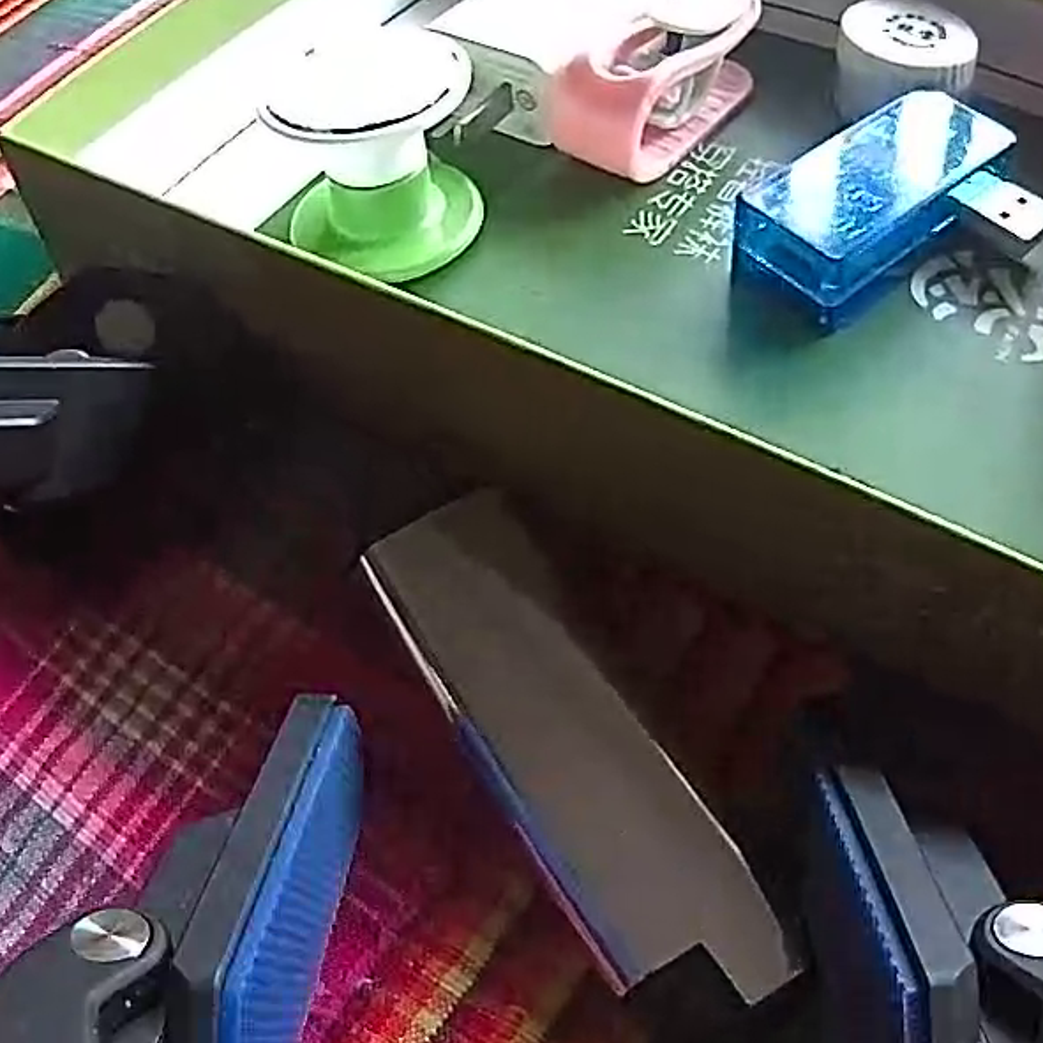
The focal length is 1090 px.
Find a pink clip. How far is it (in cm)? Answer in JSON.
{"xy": [648, 92], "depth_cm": 17.5}
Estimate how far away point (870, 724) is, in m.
0.13
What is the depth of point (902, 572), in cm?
11.0
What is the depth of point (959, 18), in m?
0.19
